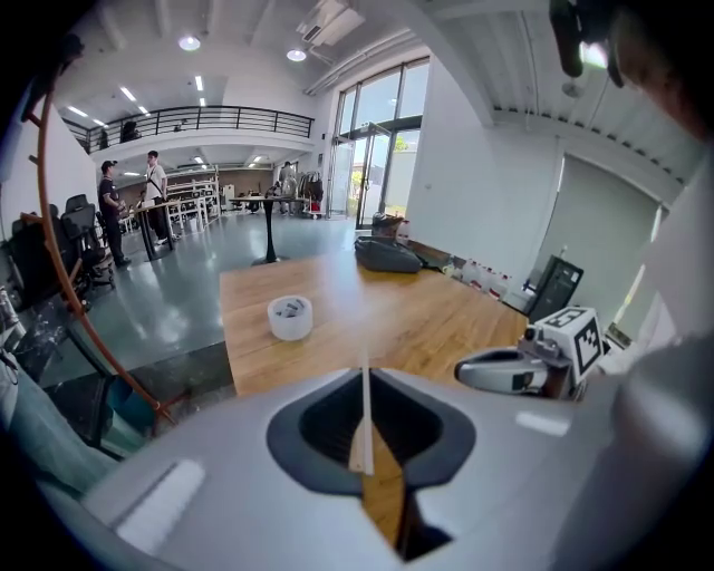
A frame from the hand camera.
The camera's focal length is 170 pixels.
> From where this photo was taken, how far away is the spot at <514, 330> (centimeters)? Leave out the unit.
50.6
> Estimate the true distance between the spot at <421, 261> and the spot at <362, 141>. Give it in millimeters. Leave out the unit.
4720
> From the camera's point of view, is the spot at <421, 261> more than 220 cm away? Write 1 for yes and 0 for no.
0
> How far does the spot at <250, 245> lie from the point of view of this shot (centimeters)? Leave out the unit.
257.2
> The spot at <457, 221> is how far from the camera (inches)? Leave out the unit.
96.4
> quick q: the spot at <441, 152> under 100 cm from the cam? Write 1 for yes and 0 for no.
0
